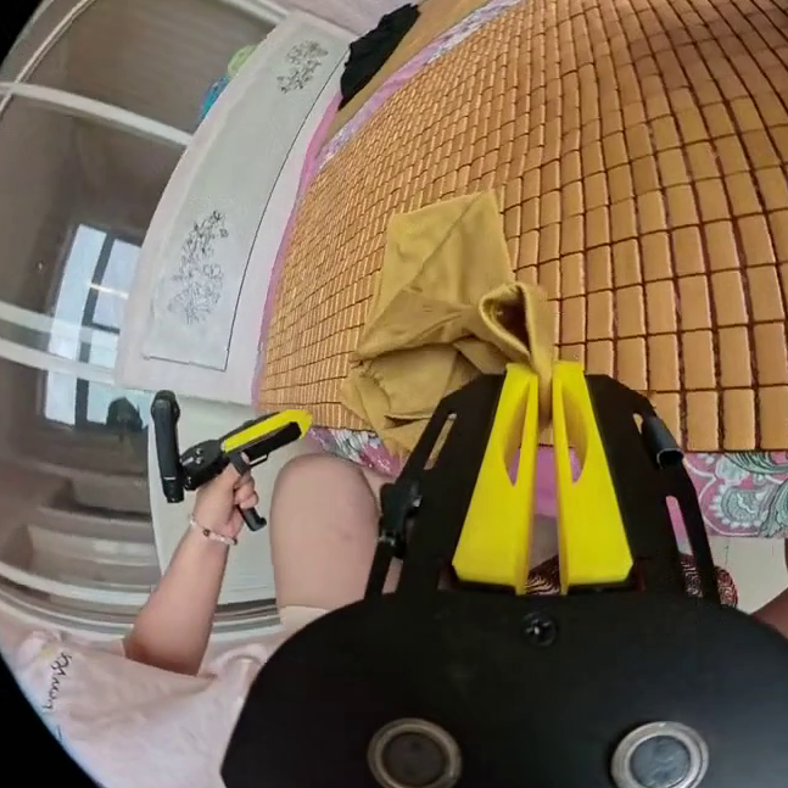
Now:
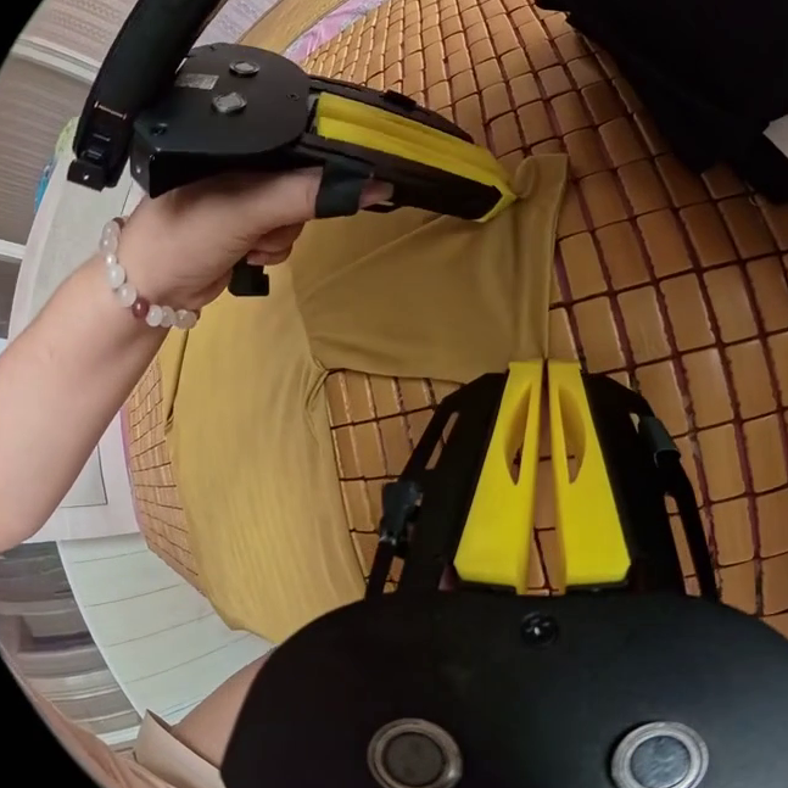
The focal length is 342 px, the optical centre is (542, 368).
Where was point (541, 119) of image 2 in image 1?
[779, 16]
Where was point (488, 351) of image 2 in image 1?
[777, 103]
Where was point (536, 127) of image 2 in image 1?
[777, 18]
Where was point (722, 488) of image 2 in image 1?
out of view
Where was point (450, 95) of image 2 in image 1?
[706, 1]
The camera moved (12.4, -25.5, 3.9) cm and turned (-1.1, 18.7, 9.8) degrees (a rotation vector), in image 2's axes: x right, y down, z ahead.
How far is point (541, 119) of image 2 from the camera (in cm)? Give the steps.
In image 1: (779, 16)
Lens distortion: too large to triangulate
Estimated depth: about 21.8 cm
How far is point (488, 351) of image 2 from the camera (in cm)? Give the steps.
In image 1: (777, 103)
Lens distortion: too large to triangulate
Estimated depth: about 21.1 cm
